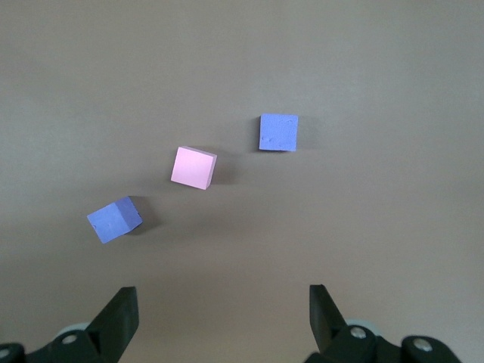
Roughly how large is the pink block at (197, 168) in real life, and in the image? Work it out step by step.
True span ≈ 6.6 cm
Opposite edges: (175, 163), (212, 172)
Span in pixels = √((212 − 175)² + (172 − 163)²) = 38 px
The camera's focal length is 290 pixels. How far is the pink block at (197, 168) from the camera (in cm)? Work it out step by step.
Distance = focal length × true span / span in pixels = 290 × 6.6 / 38 = 50.4 cm
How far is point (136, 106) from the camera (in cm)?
54.1
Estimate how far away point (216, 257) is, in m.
0.582
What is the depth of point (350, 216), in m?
0.561
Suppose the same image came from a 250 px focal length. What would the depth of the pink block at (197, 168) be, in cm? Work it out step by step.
Distance = focal length × true span / span in pixels = 250 × 6.6 / 38 = 43.4 cm
